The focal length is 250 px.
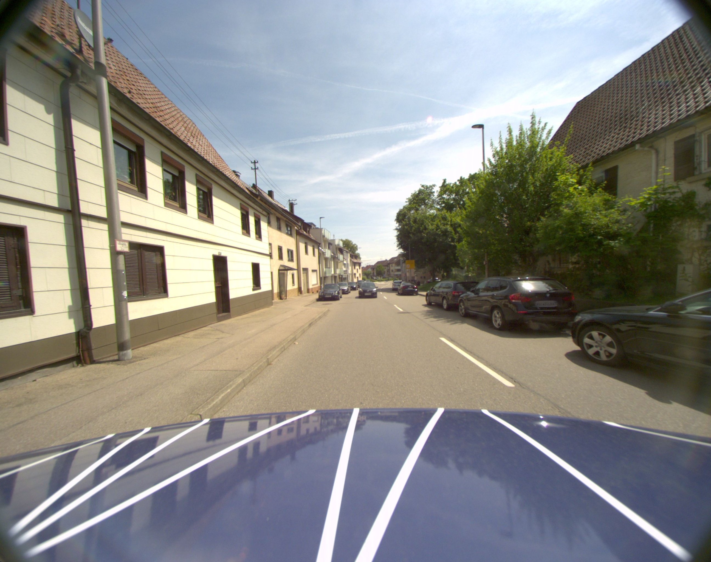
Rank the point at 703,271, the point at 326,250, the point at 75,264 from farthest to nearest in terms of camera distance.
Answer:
the point at 326,250 > the point at 703,271 > the point at 75,264

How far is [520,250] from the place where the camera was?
34.3ft

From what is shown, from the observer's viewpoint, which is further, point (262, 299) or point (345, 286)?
point (345, 286)

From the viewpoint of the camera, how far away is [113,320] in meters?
4.77

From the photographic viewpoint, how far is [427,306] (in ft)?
49.1

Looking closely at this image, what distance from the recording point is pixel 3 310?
3374 mm

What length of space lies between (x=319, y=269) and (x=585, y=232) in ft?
94.0

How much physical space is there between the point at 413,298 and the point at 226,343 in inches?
719

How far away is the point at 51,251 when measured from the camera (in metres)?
3.84

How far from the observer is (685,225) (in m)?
7.11

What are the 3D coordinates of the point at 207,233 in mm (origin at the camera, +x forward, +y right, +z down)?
(8133, -4862, -1629)

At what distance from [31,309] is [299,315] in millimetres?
8229

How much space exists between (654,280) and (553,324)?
192 inches

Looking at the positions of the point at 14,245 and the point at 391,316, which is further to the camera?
the point at 391,316

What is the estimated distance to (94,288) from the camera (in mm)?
4449

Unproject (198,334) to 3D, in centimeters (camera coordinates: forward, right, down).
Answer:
(721, -456, 147)

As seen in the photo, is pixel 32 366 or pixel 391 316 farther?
pixel 391 316

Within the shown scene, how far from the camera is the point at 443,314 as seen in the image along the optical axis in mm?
12026

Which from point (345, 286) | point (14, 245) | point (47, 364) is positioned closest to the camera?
point (14, 245)

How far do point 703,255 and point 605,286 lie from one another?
2091mm

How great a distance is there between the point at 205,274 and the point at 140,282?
231 centimetres

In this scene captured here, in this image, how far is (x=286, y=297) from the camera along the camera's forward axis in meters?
20.9

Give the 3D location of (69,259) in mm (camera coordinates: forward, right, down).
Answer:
(4049, -4665, -394)
